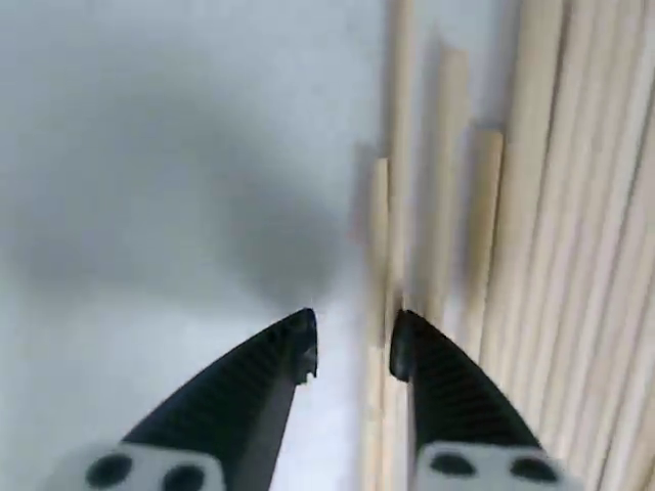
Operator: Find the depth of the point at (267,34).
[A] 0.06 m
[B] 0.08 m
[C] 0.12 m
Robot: [C]
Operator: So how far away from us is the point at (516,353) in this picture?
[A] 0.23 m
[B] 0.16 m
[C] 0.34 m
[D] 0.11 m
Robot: [B]
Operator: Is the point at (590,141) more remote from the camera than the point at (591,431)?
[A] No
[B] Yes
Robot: [A]
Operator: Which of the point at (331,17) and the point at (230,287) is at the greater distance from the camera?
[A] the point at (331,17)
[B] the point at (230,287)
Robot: [B]
